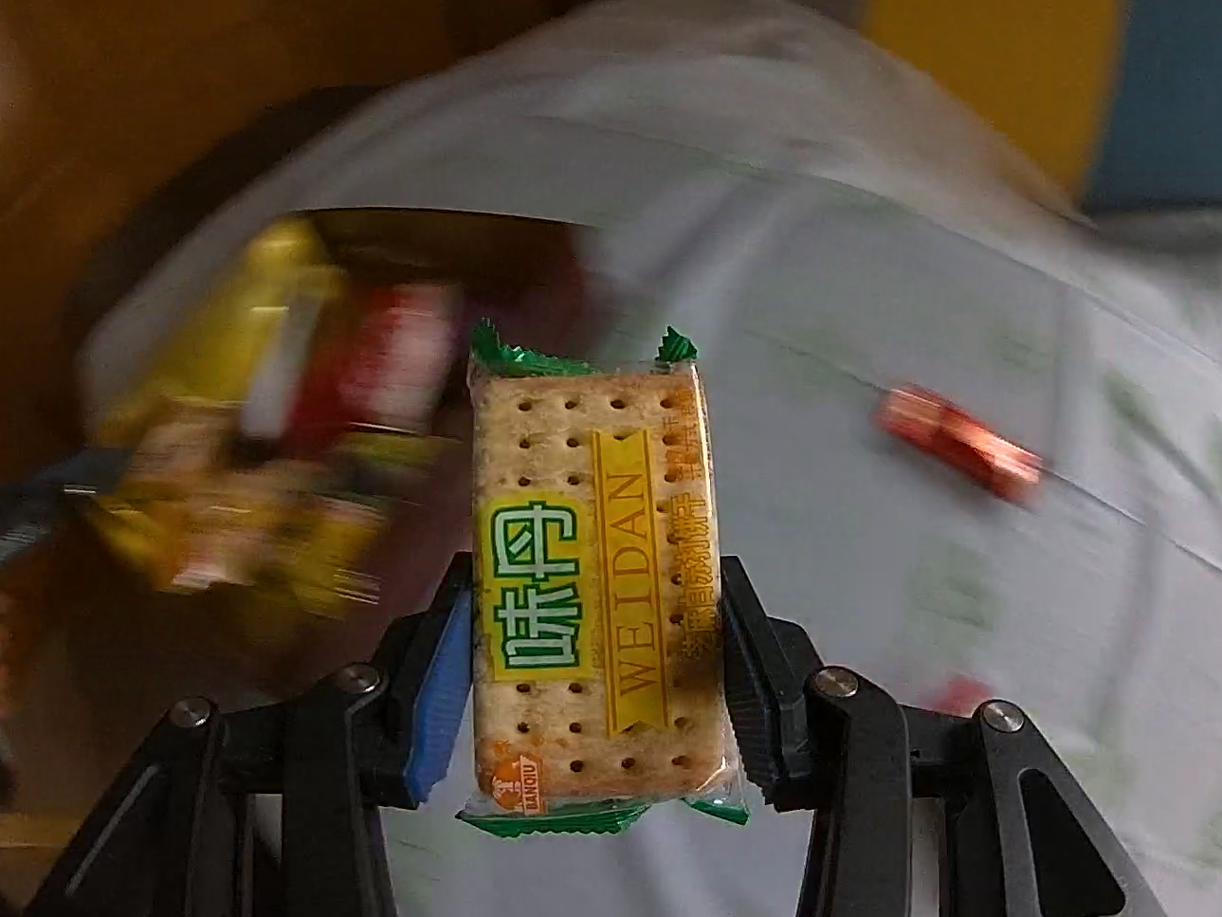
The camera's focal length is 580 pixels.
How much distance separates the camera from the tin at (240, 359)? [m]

0.374 metres or so.

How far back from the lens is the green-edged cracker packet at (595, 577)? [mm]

Looks like 103 millimetres.

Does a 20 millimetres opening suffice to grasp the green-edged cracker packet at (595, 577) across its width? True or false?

false

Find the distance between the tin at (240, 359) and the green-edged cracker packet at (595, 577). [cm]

My estimate is 38.3 centimetres.

